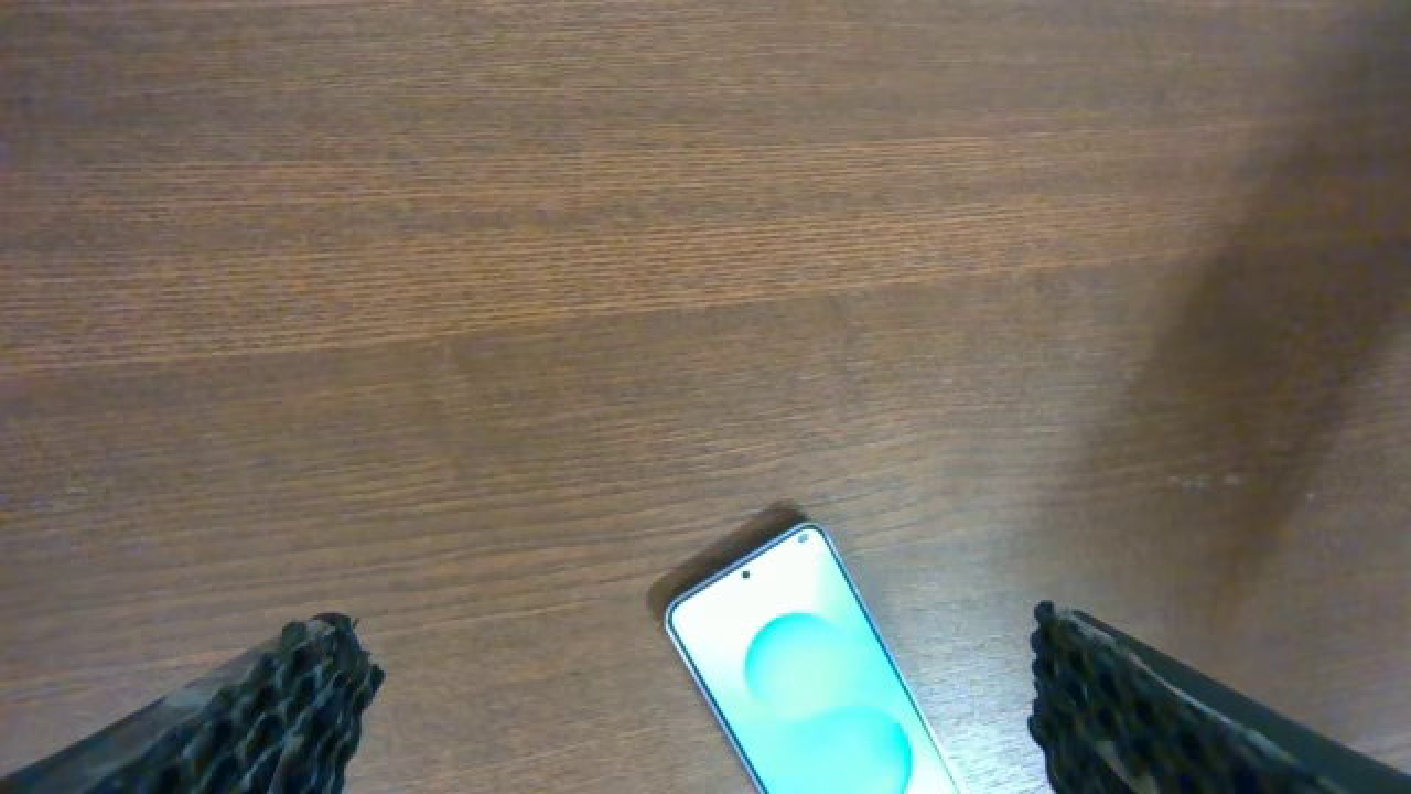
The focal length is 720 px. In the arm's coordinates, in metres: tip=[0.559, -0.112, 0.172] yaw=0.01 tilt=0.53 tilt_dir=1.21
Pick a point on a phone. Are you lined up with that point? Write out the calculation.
Phone: at (772, 629)
Spot straight below the gripper: (604, 504)
Offset right in the image ≈ 0.064 m
Offset up in the image ≈ -0.047 m
Image right, in the arm's axes = (cos(yaw), sin(yaw)) = (cos(0.01), sin(0.01)) = (1.000, 0.010)
Image up, in the arm's axes = (-sin(yaw), cos(yaw)) = (-0.010, 1.000)
Move = offset right * image right + offset up * image up = 0.064 * (1.000, 0.010) + (-0.047) * (-0.010, 1.000) = (0.064, -0.046) m
Target = tip + move = (0.559, -0.112) + (0.064, -0.046) = (0.623, -0.158) m
Length of the move = sqrt(0.064^2 + (-0.046)^2) = 0.079 m
Lined up (within 0.02 m)? 0.079 >= 0.02, so no
